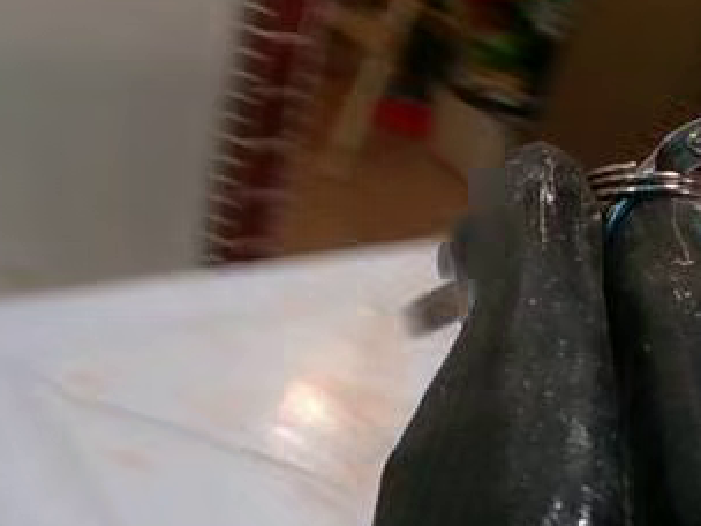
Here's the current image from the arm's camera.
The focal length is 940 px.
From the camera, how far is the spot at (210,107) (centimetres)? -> 85.9
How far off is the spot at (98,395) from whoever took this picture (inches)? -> 10.9
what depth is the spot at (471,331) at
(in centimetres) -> 7.4
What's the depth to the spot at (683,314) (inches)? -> 2.7
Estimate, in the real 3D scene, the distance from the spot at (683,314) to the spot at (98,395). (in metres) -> 0.232
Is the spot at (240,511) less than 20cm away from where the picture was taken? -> Nope.
